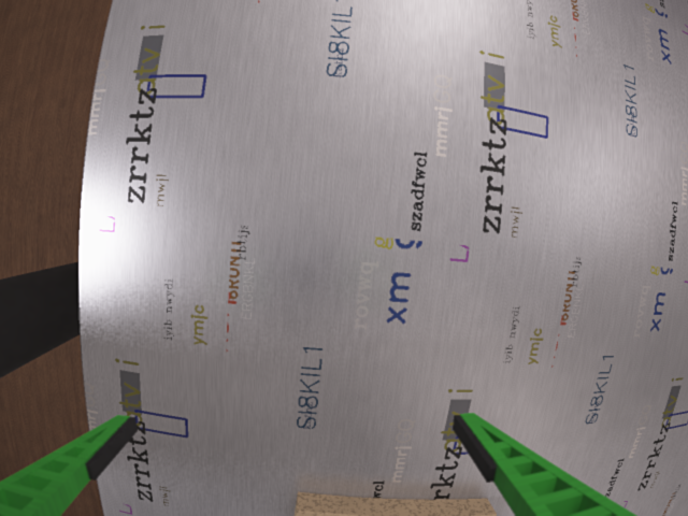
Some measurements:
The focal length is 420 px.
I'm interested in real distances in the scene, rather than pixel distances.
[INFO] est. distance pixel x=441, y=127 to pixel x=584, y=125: 0.100 m
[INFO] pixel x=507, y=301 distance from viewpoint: 0.233 m
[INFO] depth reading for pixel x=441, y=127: 0.220 m
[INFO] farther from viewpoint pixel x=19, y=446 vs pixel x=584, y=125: Pixel x=19, y=446
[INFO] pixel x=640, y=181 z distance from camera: 0.232 m
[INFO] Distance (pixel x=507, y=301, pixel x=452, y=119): 0.109 m
